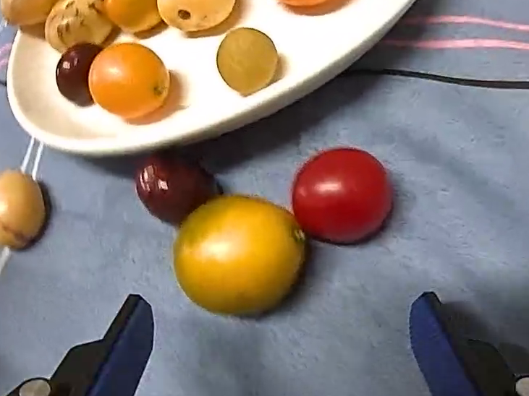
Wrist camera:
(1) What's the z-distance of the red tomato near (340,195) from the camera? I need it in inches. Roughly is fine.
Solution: Approximately 5 in.
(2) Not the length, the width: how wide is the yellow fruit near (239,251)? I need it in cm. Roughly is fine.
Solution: Around 4 cm across.
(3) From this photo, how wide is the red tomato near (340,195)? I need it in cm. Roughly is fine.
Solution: Just about 3 cm.
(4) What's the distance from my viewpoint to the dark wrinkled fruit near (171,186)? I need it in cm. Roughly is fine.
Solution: 15 cm.
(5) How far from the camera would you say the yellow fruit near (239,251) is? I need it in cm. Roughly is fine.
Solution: Roughly 13 cm from the viewpoint.
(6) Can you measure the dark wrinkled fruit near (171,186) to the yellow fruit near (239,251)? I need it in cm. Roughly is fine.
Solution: That's roughly 4 cm.
